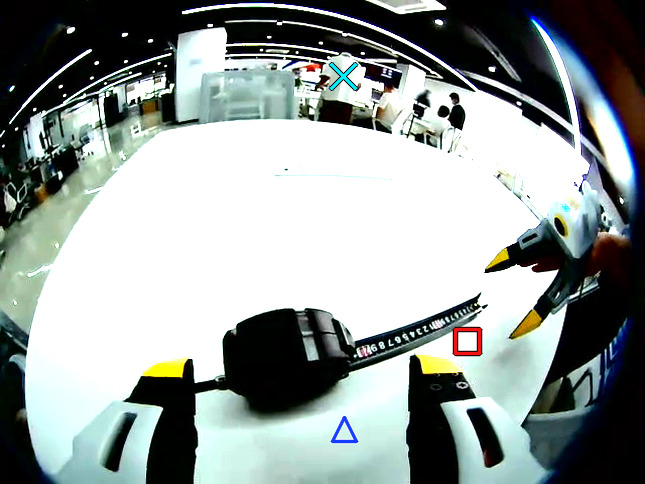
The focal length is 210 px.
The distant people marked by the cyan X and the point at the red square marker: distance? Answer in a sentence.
The direct distance between the distant people marked by the cyan X and the point at the red square marker works out to 3288 mm.

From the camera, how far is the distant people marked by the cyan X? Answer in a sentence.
The scene depth at the distant people marked by the cyan X is 2190 mm.

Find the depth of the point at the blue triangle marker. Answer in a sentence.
The range from the camera to the point at the blue triangle marker is 130 mm.

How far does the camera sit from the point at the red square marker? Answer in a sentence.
From the viewpoint of this photo, the point at the red square marker is 197 mm away.

